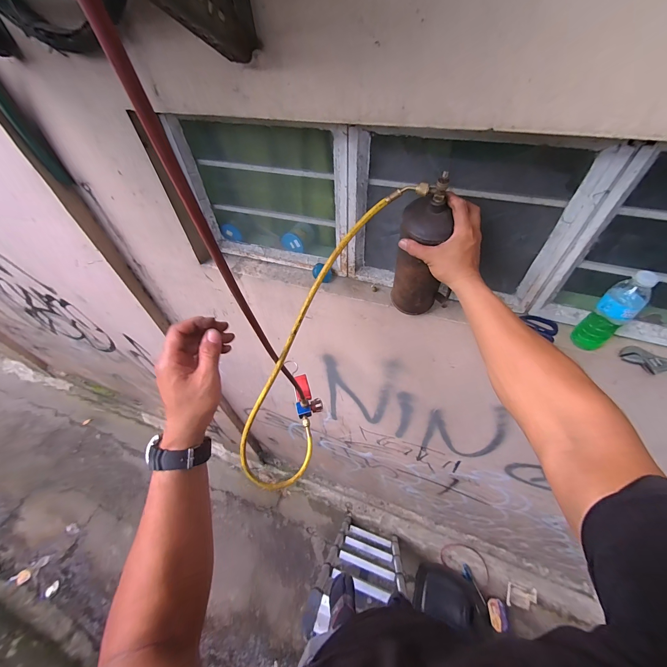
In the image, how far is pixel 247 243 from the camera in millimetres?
879

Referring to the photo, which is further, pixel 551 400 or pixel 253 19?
pixel 253 19

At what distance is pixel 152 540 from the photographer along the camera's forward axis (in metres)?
0.315

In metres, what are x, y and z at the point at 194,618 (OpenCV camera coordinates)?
(-0.154, 0.315, 0.324)

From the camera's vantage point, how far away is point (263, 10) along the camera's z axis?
0.396 metres

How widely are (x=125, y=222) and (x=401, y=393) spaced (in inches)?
40.69

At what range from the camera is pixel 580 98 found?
0.354 meters

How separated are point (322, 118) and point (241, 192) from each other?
0.412 m

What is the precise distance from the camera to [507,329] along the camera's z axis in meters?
0.393

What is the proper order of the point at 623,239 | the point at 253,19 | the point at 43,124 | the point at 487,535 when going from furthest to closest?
the point at 487,535 > the point at 43,124 > the point at 623,239 > the point at 253,19

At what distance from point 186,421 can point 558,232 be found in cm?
68.9

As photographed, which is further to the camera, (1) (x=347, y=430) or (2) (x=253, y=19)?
(1) (x=347, y=430)

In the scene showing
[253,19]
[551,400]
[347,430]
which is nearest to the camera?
[551,400]

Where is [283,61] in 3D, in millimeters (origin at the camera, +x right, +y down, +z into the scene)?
(-74, -400, 432)

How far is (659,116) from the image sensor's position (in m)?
0.342

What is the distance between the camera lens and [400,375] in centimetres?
96.2

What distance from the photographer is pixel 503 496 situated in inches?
56.56

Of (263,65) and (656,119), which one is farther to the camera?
(263,65)

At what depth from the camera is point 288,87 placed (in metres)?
0.455

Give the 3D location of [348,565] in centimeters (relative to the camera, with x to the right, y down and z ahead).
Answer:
(9.0, 139.9, 176.7)

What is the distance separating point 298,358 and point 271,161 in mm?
637

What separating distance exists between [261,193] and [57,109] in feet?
1.505

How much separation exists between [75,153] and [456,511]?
2423 millimetres
